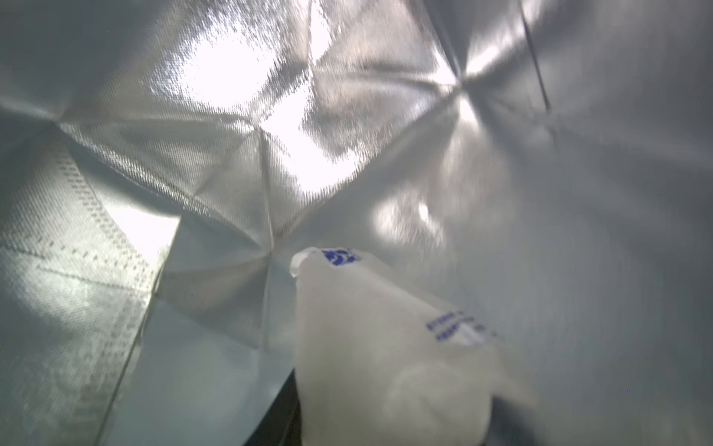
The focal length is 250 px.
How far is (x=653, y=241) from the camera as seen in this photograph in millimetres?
190

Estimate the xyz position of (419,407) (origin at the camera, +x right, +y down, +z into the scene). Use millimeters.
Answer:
(16, 47, 67)

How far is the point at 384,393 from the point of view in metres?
0.072

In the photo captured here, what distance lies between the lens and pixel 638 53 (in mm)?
201

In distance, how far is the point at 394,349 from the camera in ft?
0.270

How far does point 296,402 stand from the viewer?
69mm

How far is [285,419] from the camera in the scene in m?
0.062

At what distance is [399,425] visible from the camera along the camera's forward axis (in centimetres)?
6.3

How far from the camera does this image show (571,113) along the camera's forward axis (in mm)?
208

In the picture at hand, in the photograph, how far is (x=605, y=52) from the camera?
20.6 centimetres
